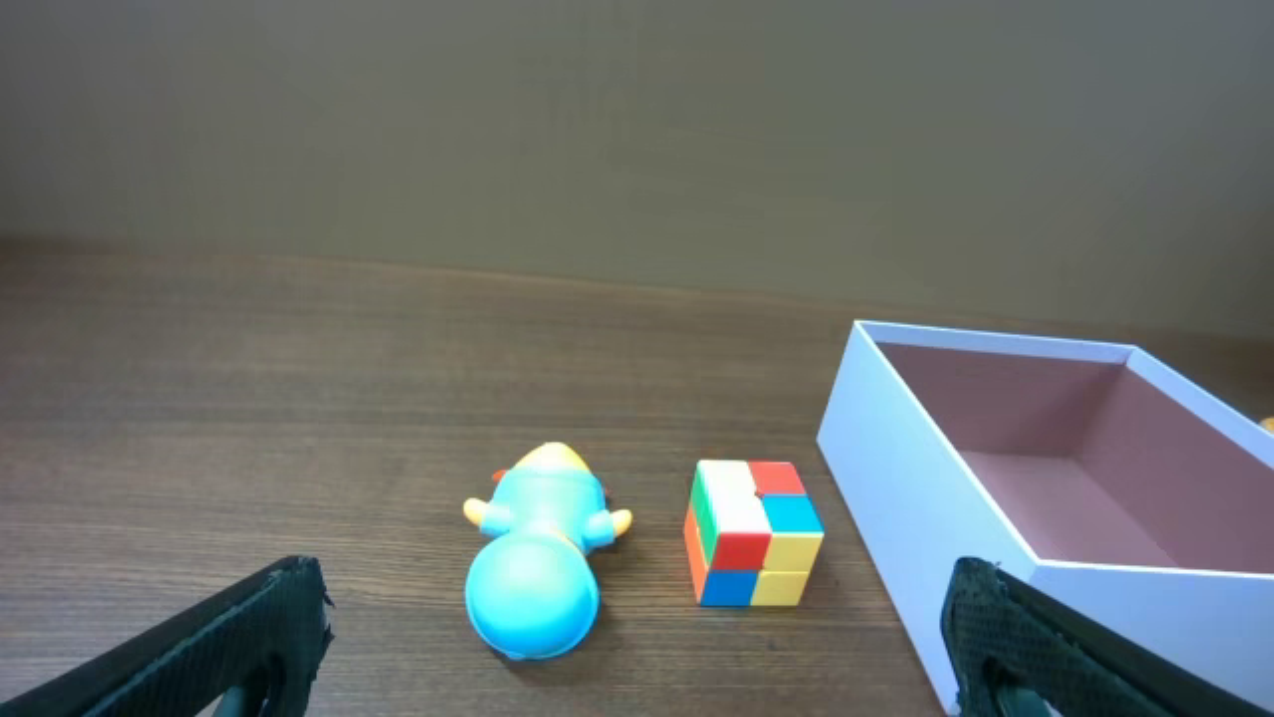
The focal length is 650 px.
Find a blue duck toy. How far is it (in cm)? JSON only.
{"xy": [546, 518], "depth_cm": 29.0}
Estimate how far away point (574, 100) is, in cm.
54.4
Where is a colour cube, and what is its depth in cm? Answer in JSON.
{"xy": [753, 528], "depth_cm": 28.2}
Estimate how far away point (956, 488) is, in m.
0.269
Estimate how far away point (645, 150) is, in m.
0.567
